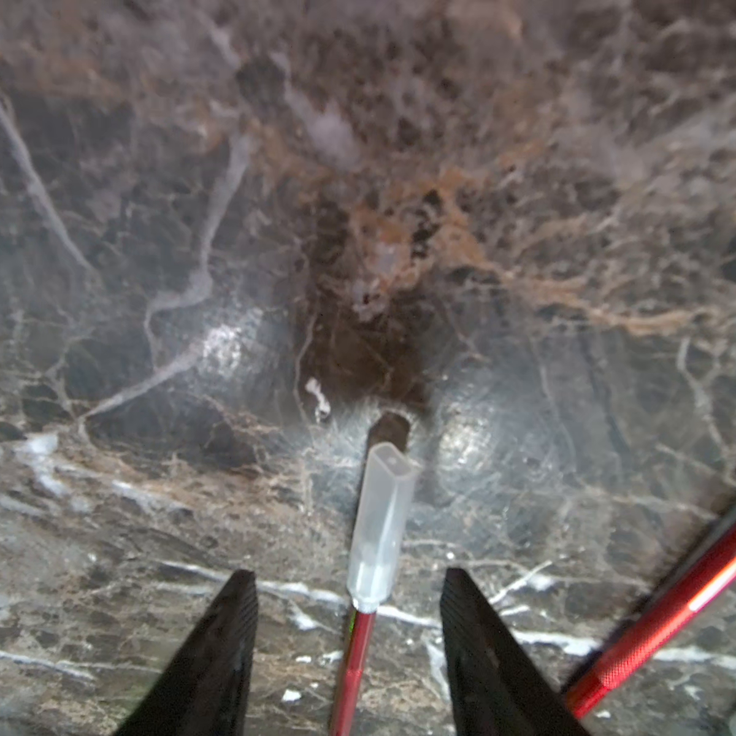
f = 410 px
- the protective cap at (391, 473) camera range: 3.6 inches
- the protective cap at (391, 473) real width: 0.5 inches
